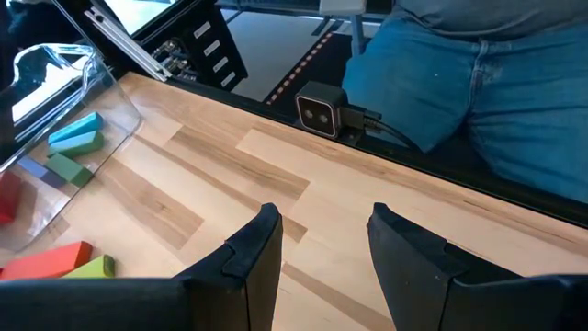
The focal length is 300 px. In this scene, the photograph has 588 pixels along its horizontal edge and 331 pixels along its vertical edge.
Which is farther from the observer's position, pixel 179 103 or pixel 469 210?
pixel 179 103

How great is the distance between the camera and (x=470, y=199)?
247mm

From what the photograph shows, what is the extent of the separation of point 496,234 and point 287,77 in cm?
171.1

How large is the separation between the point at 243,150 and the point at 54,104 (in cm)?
38.0

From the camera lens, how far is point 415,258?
0.070 m

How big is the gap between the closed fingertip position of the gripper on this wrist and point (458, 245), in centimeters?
17.1

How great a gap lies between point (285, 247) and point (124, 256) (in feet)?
0.556

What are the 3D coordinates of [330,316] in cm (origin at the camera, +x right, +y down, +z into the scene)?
(2.5, 11.1, 22.1)

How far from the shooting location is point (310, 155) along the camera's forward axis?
0.316 m

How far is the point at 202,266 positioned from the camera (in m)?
0.063

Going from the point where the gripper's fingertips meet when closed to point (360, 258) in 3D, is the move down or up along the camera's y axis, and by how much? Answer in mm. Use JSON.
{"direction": "down", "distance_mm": 54}

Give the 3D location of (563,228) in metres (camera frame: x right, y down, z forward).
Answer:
(0.196, 0.044, 0.216)

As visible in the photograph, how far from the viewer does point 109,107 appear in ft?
1.328

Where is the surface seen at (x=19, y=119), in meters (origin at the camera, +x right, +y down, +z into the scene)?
(-0.430, -0.075, 0.457)

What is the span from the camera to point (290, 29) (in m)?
2.145

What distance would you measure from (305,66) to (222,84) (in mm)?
1241

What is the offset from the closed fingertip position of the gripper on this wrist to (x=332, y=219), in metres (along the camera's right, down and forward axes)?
(0.021, 0.027, 0.158)

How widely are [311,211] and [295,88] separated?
5.044 feet

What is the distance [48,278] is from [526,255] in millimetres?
419

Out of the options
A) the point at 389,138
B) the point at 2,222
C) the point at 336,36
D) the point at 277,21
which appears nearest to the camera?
the point at 389,138

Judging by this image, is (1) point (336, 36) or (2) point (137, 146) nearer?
(2) point (137, 146)

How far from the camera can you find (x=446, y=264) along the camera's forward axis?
0.206ft

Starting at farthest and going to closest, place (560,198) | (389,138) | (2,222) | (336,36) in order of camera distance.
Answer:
(336,36), (2,222), (389,138), (560,198)

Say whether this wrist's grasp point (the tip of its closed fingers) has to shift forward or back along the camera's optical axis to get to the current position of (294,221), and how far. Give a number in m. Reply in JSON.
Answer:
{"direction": "forward", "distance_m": 0.166}

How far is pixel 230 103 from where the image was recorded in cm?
40.5

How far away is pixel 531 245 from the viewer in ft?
0.706
